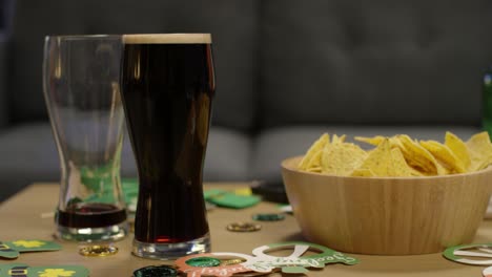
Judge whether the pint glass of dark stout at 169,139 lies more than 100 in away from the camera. No
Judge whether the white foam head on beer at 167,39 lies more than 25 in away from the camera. Yes
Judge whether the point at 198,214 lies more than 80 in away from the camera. No
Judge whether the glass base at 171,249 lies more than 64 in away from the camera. No
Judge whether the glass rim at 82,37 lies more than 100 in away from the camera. No
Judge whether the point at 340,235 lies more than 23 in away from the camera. Yes
